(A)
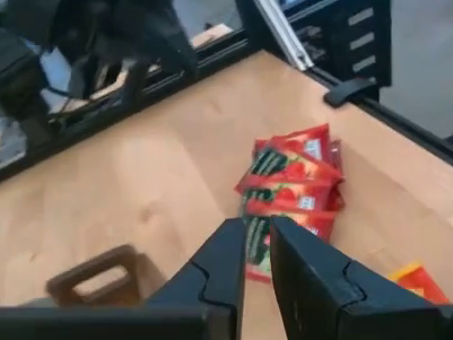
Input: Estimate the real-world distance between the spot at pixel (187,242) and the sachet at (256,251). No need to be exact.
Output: Around 7 cm
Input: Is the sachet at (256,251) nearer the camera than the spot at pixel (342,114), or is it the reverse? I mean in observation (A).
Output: The sachet at (256,251)
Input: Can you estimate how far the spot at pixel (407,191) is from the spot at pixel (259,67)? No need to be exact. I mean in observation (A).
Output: Around 31 cm
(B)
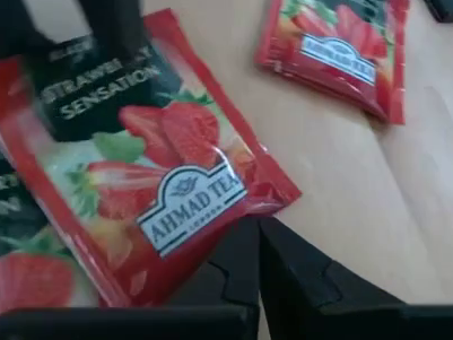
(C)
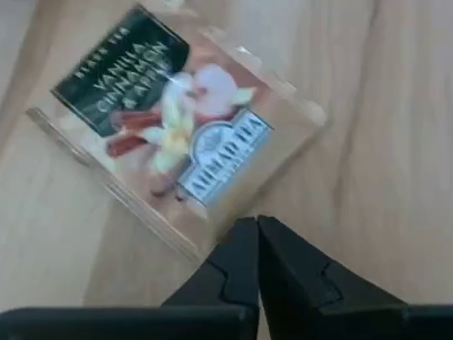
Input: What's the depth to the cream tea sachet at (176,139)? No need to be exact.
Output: Around 12 cm
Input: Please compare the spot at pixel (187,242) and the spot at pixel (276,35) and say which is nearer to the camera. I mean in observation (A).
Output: The spot at pixel (187,242)
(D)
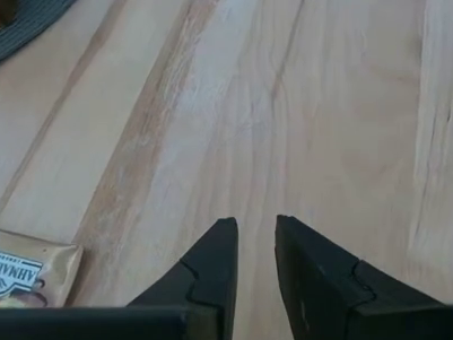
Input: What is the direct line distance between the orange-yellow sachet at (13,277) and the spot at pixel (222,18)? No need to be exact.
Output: Around 18 cm
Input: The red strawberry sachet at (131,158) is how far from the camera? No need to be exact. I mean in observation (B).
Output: Around 10 cm
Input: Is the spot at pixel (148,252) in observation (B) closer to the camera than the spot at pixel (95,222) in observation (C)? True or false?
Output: True
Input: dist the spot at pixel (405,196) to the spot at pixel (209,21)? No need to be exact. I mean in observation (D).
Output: Around 15 cm
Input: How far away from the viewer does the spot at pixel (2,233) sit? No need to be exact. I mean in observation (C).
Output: Around 12 cm
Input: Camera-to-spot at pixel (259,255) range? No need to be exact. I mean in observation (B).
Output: Around 8 cm
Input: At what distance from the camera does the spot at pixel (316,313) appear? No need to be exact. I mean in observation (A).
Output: Around 7 cm
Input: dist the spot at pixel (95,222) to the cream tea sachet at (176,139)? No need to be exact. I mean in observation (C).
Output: Around 4 cm
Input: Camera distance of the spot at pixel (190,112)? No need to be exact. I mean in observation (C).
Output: Around 12 cm
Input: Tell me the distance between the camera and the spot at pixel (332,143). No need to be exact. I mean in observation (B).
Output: Around 13 cm
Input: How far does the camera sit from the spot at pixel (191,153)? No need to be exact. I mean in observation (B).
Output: Around 11 cm
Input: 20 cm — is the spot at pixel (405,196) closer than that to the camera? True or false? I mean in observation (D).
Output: True
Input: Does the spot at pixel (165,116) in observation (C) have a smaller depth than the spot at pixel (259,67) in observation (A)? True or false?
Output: True
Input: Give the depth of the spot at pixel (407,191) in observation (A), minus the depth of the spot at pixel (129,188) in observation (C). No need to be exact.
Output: 19 cm
